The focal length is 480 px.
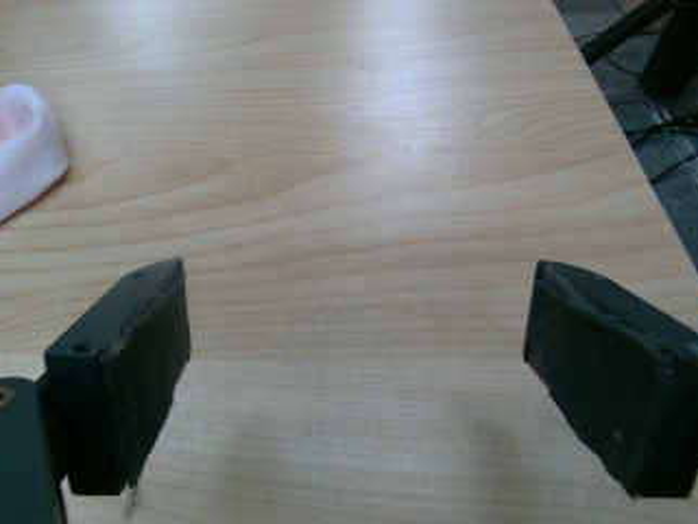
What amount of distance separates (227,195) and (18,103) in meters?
0.102

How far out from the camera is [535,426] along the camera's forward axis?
11.7 centimetres

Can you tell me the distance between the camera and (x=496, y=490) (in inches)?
4.26

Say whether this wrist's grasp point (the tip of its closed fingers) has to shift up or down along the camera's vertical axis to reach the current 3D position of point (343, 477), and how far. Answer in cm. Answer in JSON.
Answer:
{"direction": "down", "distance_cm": 4.4}

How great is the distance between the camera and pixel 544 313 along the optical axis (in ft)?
0.282

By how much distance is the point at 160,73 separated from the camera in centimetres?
22.5

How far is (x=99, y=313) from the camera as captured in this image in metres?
0.071

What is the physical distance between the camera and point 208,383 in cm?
12.5

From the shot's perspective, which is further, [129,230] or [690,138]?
[690,138]

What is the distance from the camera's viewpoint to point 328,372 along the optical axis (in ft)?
0.415

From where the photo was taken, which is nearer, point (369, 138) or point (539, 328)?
point (539, 328)

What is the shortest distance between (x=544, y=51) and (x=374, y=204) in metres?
0.126

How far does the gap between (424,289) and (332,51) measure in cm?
14.5

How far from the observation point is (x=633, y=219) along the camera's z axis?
0.157m

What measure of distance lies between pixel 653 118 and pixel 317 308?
129.1cm

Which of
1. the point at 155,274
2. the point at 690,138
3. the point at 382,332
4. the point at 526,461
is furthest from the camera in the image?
the point at 690,138

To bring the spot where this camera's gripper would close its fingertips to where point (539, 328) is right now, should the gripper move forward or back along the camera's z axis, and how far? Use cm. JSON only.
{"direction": "back", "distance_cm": 2.5}

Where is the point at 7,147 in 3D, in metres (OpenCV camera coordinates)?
(-0.126, -0.042, 0.166)

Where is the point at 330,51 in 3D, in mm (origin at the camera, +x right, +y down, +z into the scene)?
(-9, -103, 230)

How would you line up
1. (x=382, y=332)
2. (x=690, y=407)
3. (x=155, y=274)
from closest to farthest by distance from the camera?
(x=690, y=407), (x=155, y=274), (x=382, y=332)

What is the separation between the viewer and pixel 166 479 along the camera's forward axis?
110mm

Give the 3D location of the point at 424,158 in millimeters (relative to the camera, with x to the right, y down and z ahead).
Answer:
(28, -39, 179)

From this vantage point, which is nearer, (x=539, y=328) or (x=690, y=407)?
(x=690, y=407)

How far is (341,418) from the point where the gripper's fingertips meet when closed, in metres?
0.033

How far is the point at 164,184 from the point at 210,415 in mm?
95

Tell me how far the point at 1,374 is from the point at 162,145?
104 mm

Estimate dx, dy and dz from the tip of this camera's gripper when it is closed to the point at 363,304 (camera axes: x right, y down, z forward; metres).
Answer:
(0.002, 0.006, 0.027)
